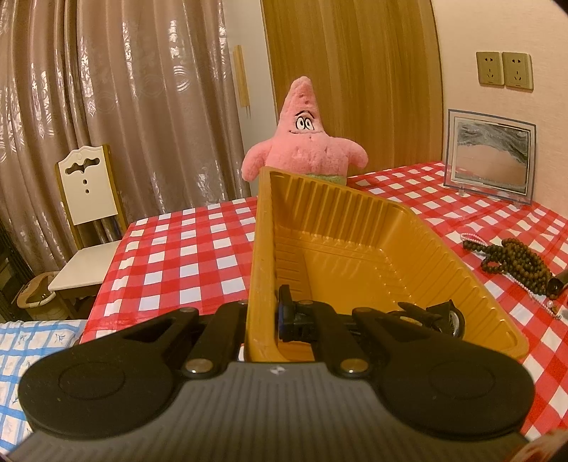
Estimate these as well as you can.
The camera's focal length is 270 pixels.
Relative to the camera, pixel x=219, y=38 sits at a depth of 41.9 inches.
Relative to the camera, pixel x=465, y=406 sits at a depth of 1.4 inches.
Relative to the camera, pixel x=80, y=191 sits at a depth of 43.4 inches.
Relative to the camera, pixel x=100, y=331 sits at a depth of 9.7 inches.
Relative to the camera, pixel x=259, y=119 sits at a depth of 28.1 inches.
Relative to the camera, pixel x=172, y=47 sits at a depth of 40.6 inches.
